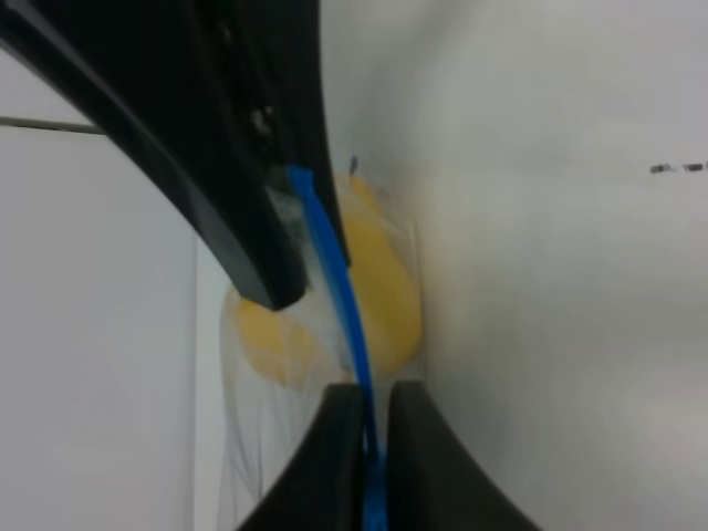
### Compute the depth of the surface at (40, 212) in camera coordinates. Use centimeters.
42.5 centimeters

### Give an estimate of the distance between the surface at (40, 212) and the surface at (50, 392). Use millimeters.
111 millimeters

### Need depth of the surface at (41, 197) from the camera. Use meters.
0.427 meters

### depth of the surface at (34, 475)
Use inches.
16.0 inches

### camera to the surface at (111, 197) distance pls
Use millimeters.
444 millimeters

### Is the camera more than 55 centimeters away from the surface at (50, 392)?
no

